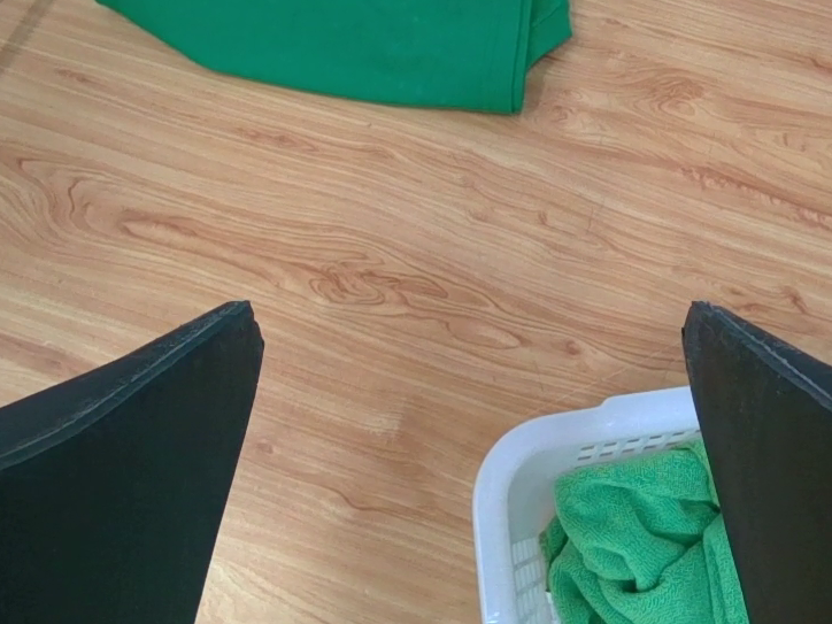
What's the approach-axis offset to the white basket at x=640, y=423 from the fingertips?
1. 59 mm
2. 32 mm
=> 1
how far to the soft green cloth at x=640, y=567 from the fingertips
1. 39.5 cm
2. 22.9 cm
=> 2
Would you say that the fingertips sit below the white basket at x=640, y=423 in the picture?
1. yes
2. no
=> 2
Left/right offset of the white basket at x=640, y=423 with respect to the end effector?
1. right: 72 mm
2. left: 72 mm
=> 1
